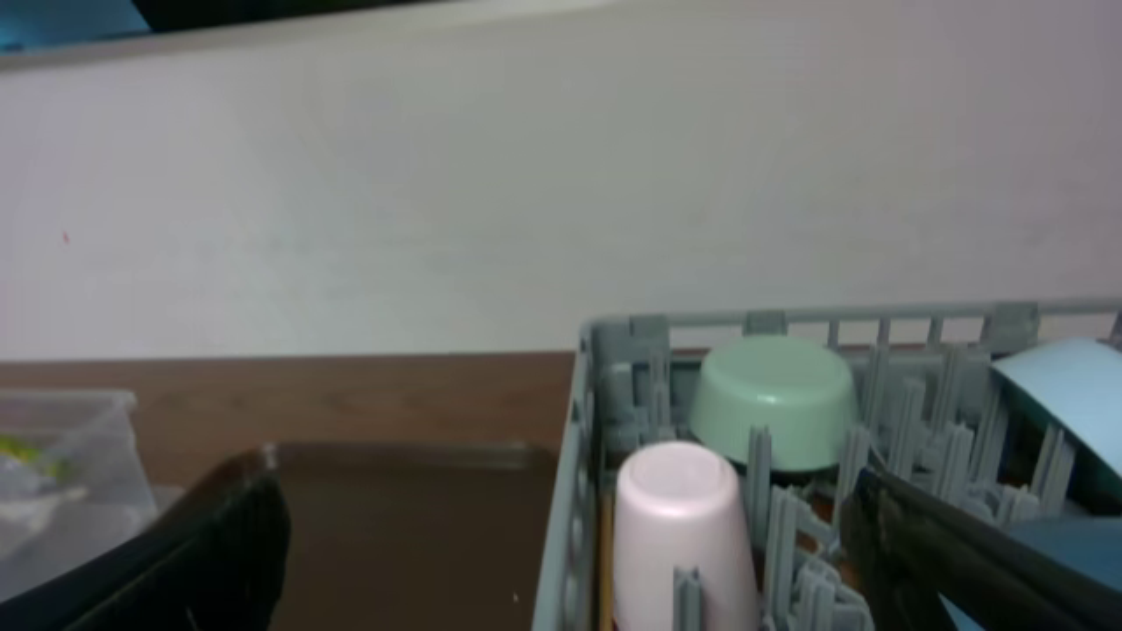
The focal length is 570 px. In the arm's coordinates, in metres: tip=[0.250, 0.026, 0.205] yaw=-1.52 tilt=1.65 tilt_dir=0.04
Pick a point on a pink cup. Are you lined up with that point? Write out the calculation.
Pink cup: at (675, 524)
Spot straight below the gripper: below the picture
Offset right in the picture ≈ 0.041 m
Offset up in the picture ≈ 0.127 m
Picture right, in the arm's axes = (cos(yaw), sin(yaw)) = (cos(-1.52), sin(-1.52)) = (0.051, -0.999)
Picture up, in the arm's axes = (-sin(yaw), cos(yaw)) = (0.999, 0.051)
Move = offset right × picture right + offset up × picture up = 0.041 × (0.051, -0.999) + 0.127 × (0.999, 0.051) = (0.129, -0.034) m
New position = tip + move = (0.250, 0.026) + (0.129, -0.034) = (0.379, -0.008) m
Length of the move = √(0.129² + (-0.034)²) = 0.133 m
Lined up (within 0.02 m)? 0.133 ≥ 0.02, so no
